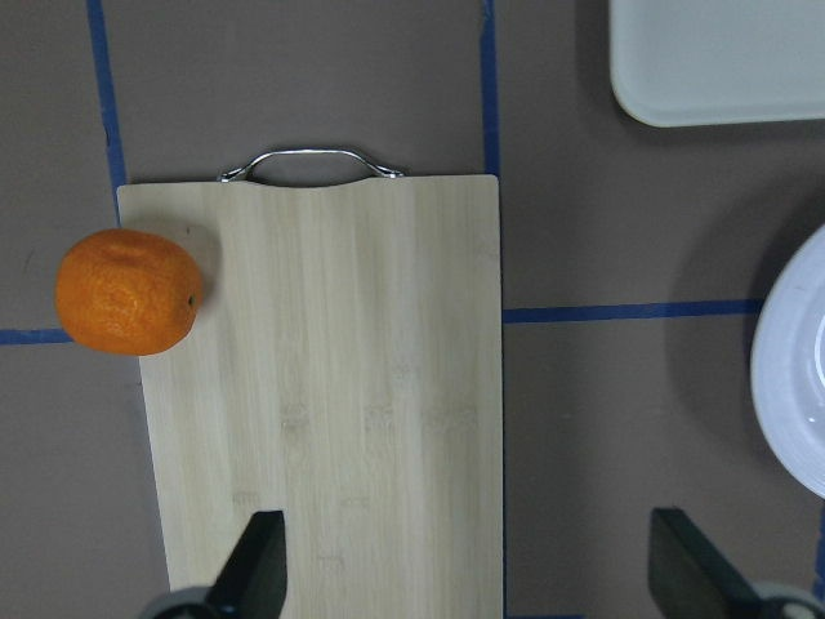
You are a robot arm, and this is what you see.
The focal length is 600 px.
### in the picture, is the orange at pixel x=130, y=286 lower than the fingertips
no

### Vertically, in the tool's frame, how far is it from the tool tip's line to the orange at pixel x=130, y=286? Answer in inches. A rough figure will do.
up by 2 in

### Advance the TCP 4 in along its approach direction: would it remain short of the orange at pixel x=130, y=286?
yes

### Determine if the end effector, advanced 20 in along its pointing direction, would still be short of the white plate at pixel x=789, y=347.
no

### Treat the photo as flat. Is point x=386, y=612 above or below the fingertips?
below

